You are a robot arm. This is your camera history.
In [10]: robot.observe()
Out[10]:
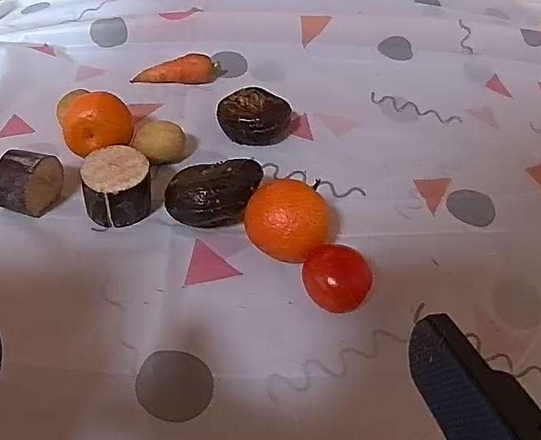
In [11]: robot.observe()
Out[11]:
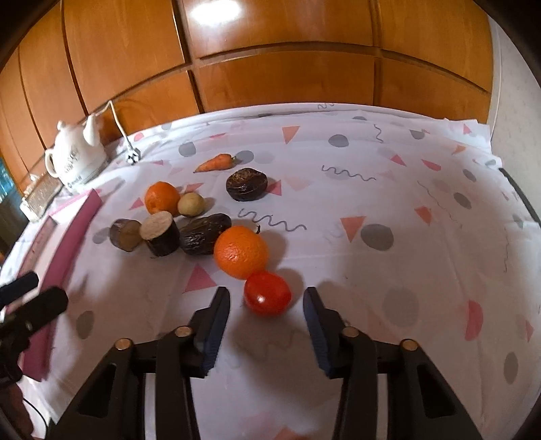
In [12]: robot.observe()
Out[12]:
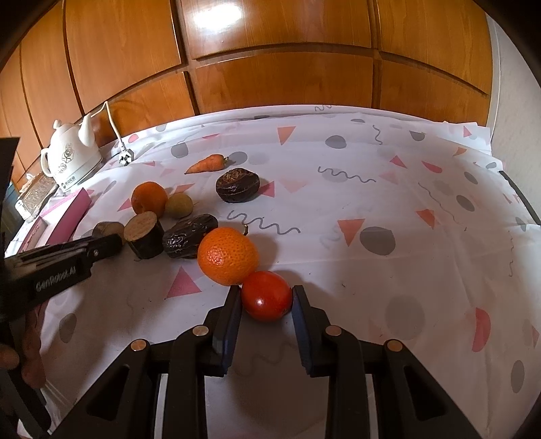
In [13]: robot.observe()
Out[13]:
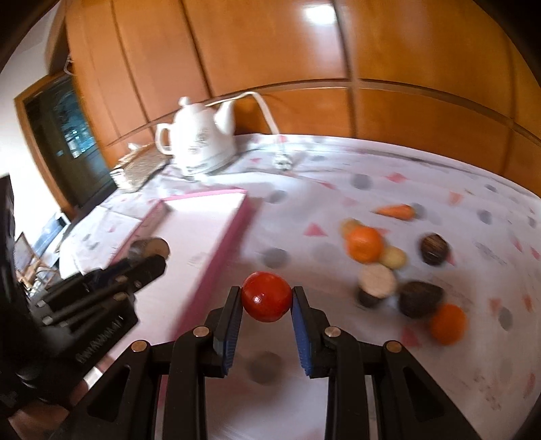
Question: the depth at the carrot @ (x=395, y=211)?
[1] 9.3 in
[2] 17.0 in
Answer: 1

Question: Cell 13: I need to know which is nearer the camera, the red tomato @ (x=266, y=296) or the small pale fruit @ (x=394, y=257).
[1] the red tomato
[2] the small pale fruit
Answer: 1

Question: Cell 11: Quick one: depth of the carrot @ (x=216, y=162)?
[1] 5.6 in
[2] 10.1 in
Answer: 2

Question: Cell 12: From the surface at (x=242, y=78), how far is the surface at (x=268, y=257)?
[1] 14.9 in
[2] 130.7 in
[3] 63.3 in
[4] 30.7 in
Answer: 1

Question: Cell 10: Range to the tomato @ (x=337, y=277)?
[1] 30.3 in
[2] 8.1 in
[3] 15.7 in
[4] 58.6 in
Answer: 2

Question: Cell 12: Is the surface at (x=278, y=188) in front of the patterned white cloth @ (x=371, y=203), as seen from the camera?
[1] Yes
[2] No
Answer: 2

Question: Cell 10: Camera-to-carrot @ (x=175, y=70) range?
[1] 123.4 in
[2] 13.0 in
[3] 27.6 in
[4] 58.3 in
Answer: 2

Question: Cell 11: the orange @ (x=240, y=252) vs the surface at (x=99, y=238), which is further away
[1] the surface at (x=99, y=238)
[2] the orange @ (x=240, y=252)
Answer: 1

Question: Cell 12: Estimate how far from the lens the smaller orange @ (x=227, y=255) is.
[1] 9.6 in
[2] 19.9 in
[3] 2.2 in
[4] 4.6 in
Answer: 4

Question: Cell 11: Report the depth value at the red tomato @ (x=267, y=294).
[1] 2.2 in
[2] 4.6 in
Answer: 2

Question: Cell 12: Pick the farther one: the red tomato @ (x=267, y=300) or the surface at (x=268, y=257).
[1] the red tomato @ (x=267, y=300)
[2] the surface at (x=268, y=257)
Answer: 2

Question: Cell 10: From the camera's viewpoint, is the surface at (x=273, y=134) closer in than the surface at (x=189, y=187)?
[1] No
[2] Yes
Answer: 1

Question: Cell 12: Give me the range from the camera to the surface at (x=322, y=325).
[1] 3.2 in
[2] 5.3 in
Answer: 1

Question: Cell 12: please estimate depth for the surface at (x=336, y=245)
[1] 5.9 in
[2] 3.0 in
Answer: 1

